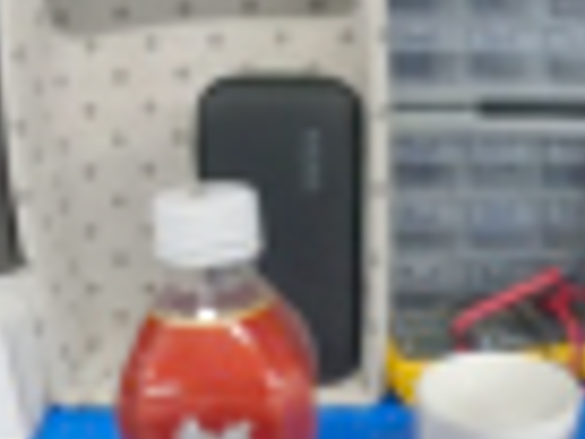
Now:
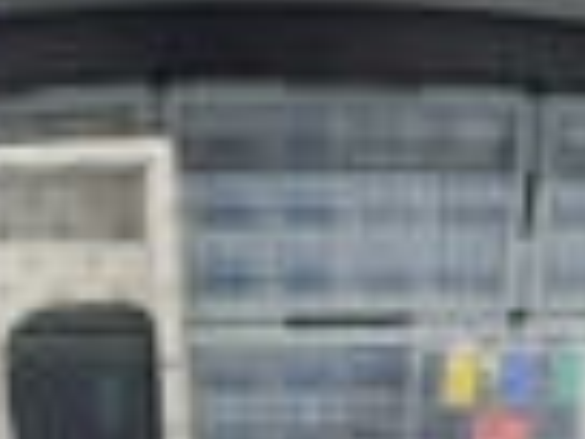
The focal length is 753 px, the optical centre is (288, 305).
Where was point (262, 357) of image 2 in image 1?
[453, 144]
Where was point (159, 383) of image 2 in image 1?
[366, 138]
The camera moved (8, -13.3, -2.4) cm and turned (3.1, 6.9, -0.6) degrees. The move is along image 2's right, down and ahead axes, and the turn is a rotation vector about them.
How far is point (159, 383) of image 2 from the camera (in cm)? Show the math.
Match in image 1: (366, 138)
Lens distortion: small
Without the rotation = (366, 138) rotated by (-3.1, -6.9, 0.6) degrees = (276, 181)
Disparity in y = 181 - 383 = -202 px
Pixels from centre = 181 - 305 = -124 px
Depth = (focal length * move down - pixels from centre * move ahead) / disparity = (753 * (-13.3) - (-124) * (-2.4)) / (-202) = (-10014.9 - 297.6) / (-202) = -10312.5 / (-202) = 51.1 cm
